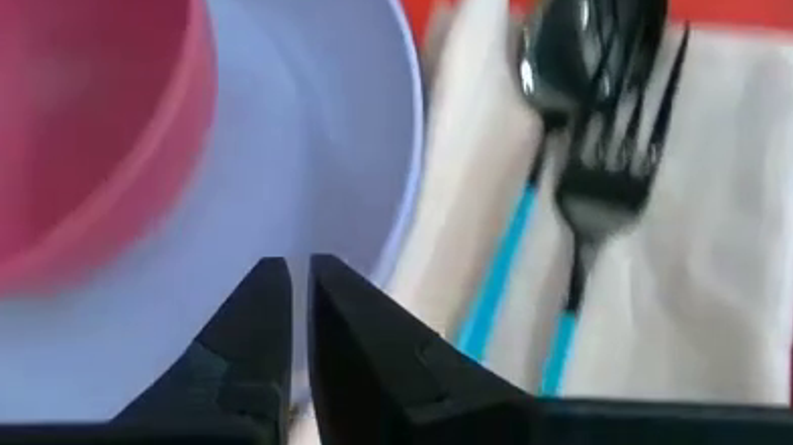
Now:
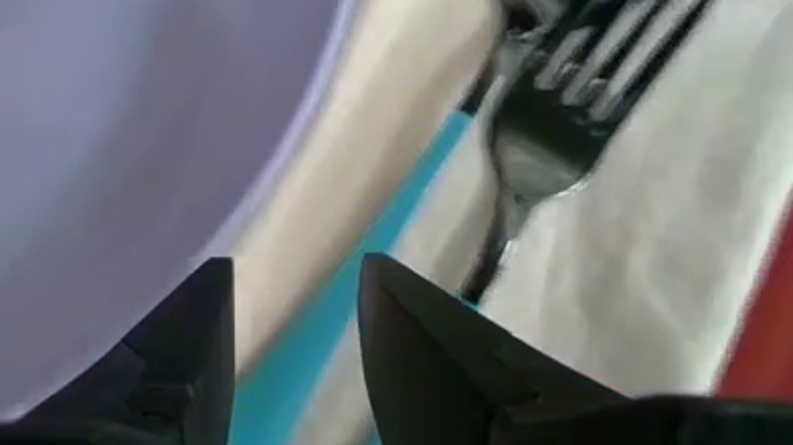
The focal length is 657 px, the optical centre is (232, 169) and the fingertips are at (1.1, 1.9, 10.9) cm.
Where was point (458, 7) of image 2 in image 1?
[508, 122]
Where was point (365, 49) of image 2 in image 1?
[445, 169]
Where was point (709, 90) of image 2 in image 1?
[714, 134]
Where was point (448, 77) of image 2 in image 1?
[514, 169]
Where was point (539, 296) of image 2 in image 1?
[628, 305]
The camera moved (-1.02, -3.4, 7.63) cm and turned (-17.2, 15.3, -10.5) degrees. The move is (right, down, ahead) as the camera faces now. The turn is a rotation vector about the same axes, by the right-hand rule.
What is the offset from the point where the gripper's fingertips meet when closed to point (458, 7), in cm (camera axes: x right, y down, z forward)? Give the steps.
Same point in image 1: (508, 122)
Lens distortion: small
Corrected for the turn = (508, 122) rotated by (17.2, -15.3, 10.5) degrees = (349, -39)
Shift in x = 349 − 458 = -109 px
Pixels from centre = 349 − 232 = 117 px
Depth = (focal length × move right − pixels from centre × move ahead) / shift = (657 × (-1.02) − 117 × 7.63) / (-109) = (-670.14 − 892.71) / (-109) = -1562.85 / (-109) = 14.3 cm
Right of the camera = (x − centre x) × depth / focal length = (458 − 232) × 14.3 / 657 = 4.9 cm
Down from the camera = (y − centre y) × depth / focal length = (7 − 169) × 14.3 / 657 = -3.5 cm
From the fingertips = (right, down, depth) − fingertips = (4.9, -3.5, 14.3) − (1.1, 1.9, 10.9) = (3.8, -5.4, 3.4) cm
Between the fingers? no
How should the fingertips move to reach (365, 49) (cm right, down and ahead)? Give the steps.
Same point in image 1: (445, 169)
Lens distortion: small
Corrected for the turn = (445, 169) rotated by (17.2, -15.3, 10.5) degrees = (281, -6)
Shift in x = 281 − 365 = -84 px
Pixels from centre = 281 − 232 = 49 px
Depth = (focal length × move right − pixels from centre × move ahead) / shift = (657 × (-1.02) − 49 × 7.63) / (-84) = (-670.14 − 373.87) / (-84) = -1044.01 / (-84) = 12.4 cm
Right of the camera = (x − centre x) × depth / focal length = (365 − 232) × 12.4 / 657 = 2.5 cm
Down from the camera = (y − centre y) × depth / focal length = (49 − 169) × 12.4 / 657 = -2.3 cm
From the fingertips = (right, down, depth) − fingertips = (2.5, -2.3, 12.4) − (1.1, 1.9, 10.9) = (1.4, -4.2, 1.5) cm
Between the fingers? no
